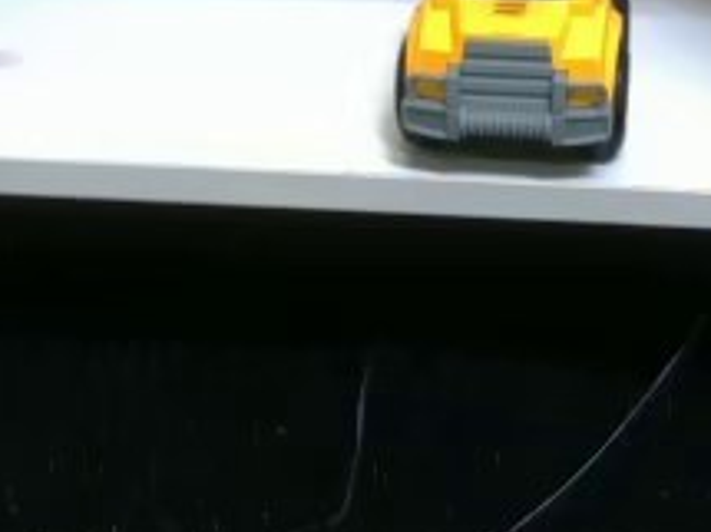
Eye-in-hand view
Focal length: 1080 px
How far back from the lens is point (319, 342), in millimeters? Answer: About 392 mm
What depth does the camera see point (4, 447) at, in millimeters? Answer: About 357 mm
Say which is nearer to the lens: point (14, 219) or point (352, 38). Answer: Point (352, 38)
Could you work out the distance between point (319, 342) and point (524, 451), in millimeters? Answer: About 93 mm
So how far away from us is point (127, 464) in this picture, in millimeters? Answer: About 345 mm
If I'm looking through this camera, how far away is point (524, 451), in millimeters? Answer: About 333 mm
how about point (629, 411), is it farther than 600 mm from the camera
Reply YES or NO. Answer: NO
